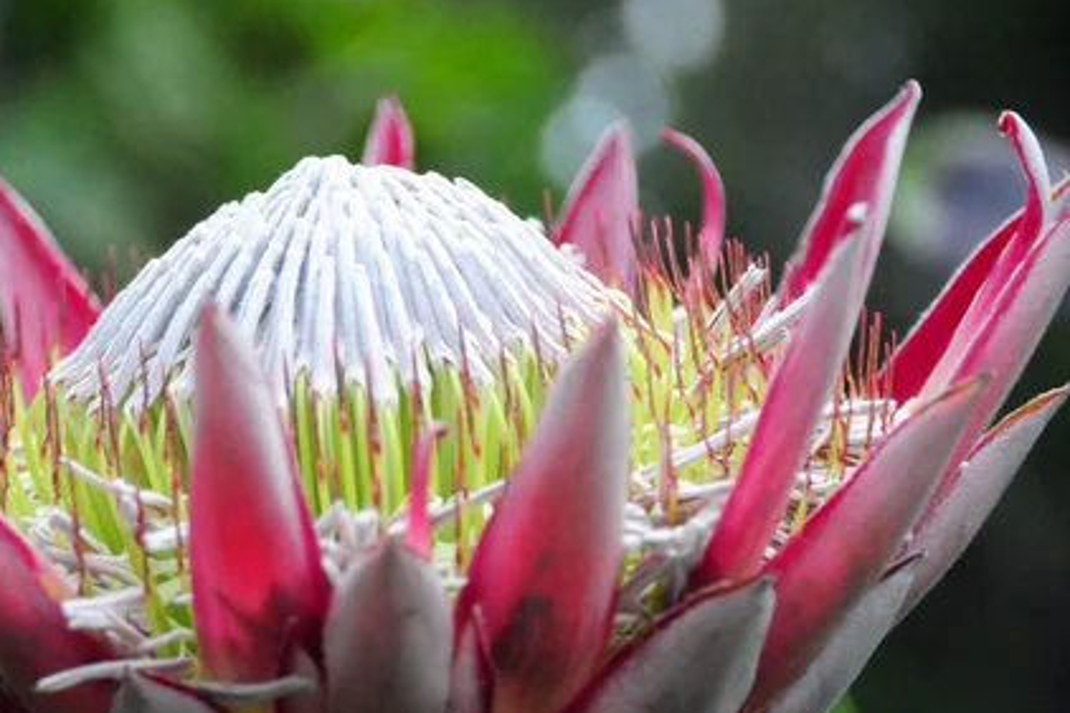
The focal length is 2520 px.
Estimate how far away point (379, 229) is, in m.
0.286
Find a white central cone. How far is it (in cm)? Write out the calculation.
Location: (346, 285)
Edges: (57, 371), (619, 295)
Apparent size = sqrt((619 - 57)^2 + (371 - 295)^2) = 567 px
Physical size ≈ 6.4 cm
Distance from the camera = focal length * physical size / apparent size = 2520 * 6.4 / 567 = 28.4 cm
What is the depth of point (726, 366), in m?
0.284
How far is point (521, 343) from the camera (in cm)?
27.8
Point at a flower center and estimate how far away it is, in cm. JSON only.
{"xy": [376, 394], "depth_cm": 26.8}
